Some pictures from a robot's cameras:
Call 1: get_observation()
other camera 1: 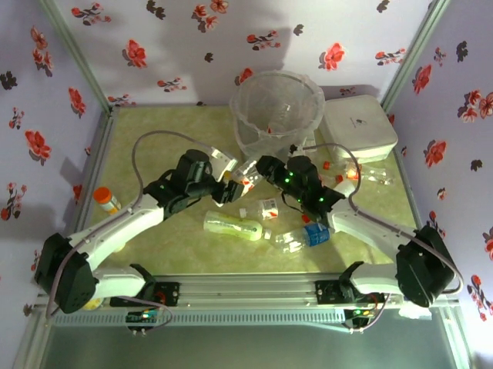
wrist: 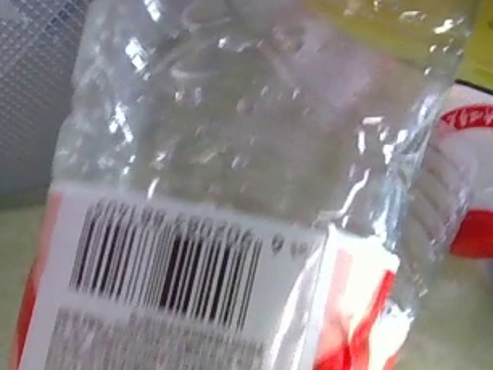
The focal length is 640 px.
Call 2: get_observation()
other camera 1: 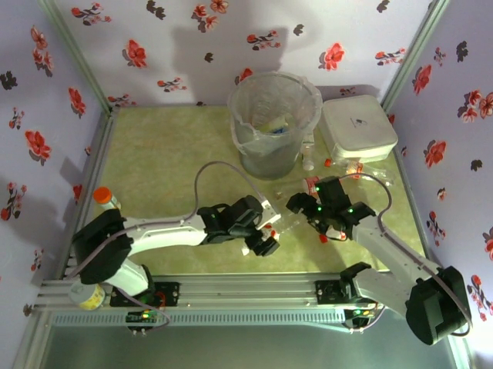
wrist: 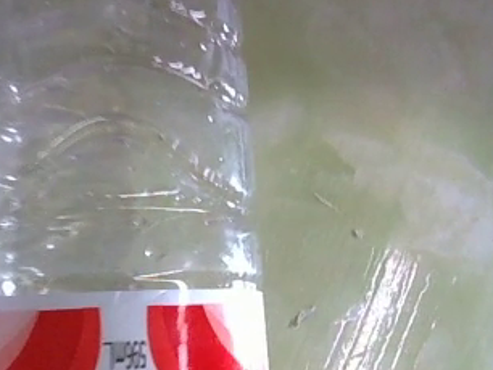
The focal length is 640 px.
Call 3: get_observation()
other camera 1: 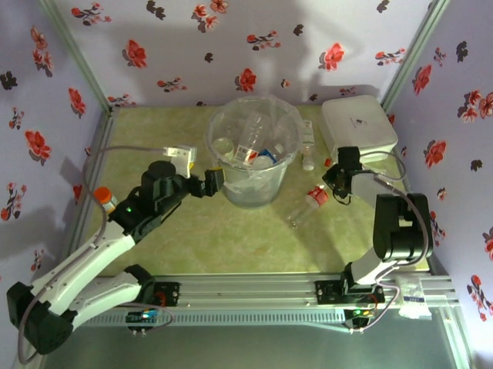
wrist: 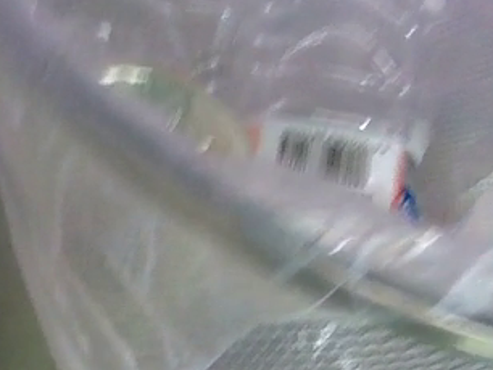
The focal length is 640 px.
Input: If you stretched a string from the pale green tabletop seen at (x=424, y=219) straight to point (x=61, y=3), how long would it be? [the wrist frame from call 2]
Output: 12.3 centimeters.
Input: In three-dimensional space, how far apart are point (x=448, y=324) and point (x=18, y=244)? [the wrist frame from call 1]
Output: 22.0 centimeters.
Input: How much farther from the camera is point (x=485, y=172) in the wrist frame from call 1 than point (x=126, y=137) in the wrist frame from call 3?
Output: 24.3 centimeters.
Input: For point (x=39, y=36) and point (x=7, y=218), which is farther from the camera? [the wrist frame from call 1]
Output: Point (x=7, y=218).
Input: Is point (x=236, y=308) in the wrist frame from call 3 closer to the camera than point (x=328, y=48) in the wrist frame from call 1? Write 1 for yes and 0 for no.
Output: 0
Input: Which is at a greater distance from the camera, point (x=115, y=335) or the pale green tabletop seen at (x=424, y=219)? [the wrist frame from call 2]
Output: The pale green tabletop seen at (x=424, y=219).
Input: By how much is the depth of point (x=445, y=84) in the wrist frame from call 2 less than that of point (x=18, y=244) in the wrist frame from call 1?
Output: 8.7 centimeters.
